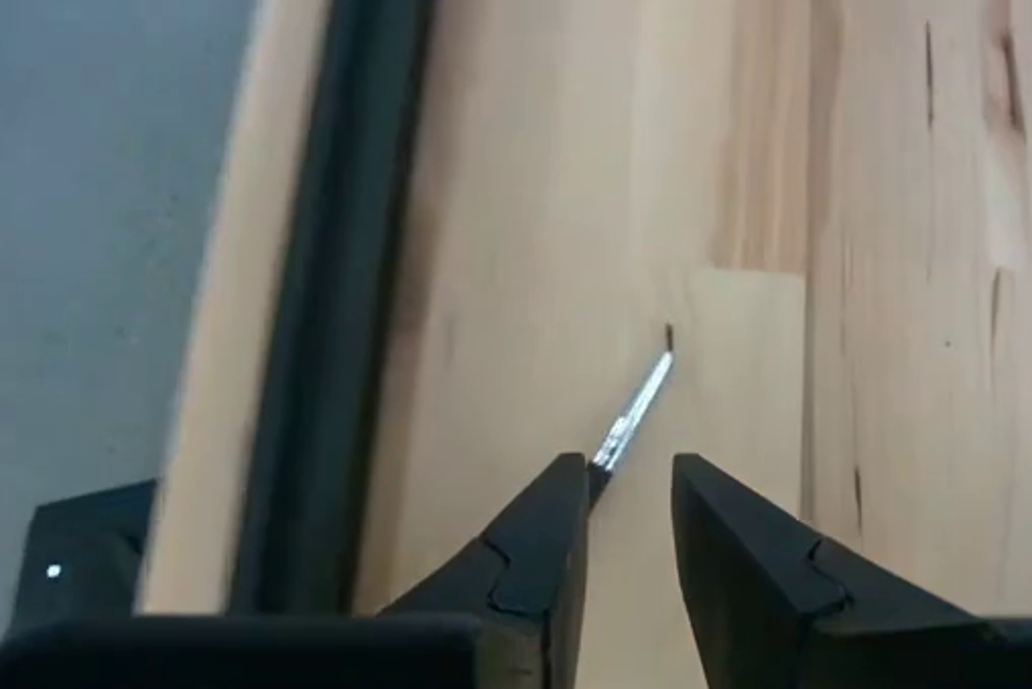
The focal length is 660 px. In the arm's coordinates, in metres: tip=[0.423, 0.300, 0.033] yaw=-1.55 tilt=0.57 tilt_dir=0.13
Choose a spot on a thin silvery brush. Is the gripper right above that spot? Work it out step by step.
Thin silvery brush: pixel (630, 415)
Going straight down, the gripper lands at: (631, 493)
Error right in the image: about 0.000 m
Error up in the image: about 0.017 m
Image right, in the arm's axes = (cos(yaw), sin(yaw)) = (cos(-1.55), sin(-1.55)) = (0.021, -1.000)
Image up, in the arm's axes = (-sin(yaw), cos(yaw)) = (1.000, 0.021)
Move = error right * image right + error up * image up = 0.000 * (0.021, -1.000) + 0.017 * (1.000, 0.021) = (0.017, 0.000) m
Target = tip + move = (0.423, 0.300) + (0.017, 0.000) = (0.440, 0.300) m
Length of the move = sqrt(0.017^2 + 0.000^2) = 0.017 m
Lined up (within 0.02 m)? 0.017 < 0.02, so yes
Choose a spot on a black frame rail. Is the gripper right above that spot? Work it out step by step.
Black frame rail: pixel (336, 305)
Going straight down, the gripper lands at: (631, 493)
Error right in the image: about -0.061 m
Error up in the image: about 0.038 m
Image right, in the arm's axes = (cos(yaw), sin(yaw)) = (cos(-1.55), sin(-1.55)) = (0.021, -1.000)
Image up, in the arm's axes = (-sin(yaw), cos(yaw)) = (1.000, 0.021)
Move = error right * image right + error up * image up = -0.061 * (0.021, -1.000) + 0.038 * (1.000, 0.021) = (0.037, 0.062) m
Target = tip + move = (0.423, 0.300) + (0.037, 0.062) = (0.460, 0.362) m
Length of the move = sqrt(0.037^2 + 0.062^2) = 0.072 m
Lined up (within 0.02 m)? 0.072 >= 0.02, so no
